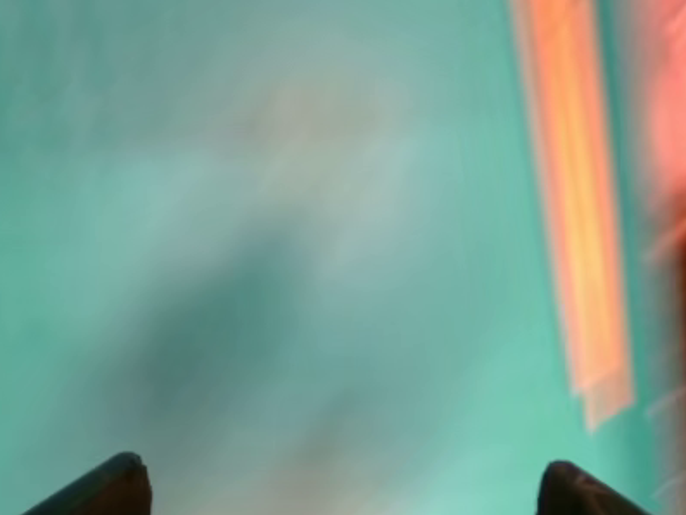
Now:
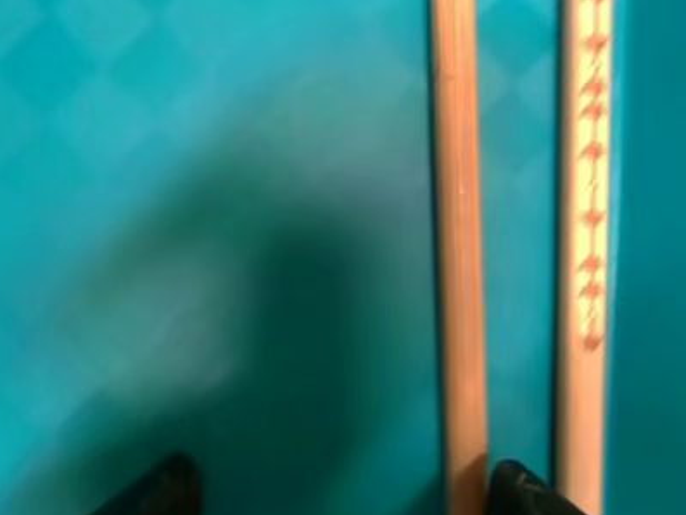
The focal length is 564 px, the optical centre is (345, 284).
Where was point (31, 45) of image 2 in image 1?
out of view
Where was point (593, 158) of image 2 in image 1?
out of view
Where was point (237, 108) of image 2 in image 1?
out of view
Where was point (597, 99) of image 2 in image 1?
out of view
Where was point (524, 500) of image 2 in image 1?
on the gripper
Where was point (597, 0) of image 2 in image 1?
out of view
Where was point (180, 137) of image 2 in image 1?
out of view
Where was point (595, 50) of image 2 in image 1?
out of view
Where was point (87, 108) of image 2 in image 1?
out of view
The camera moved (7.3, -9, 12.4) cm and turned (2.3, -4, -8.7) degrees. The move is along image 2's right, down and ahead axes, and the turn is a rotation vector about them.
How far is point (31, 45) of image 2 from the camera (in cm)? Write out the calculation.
Match in image 1: out of view, so can't triangulate
Depth ≈ 9.3 cm
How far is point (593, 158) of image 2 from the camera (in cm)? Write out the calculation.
Match in image 1: out of view, so can't triangulate
Depth ≈ 9.8 cm
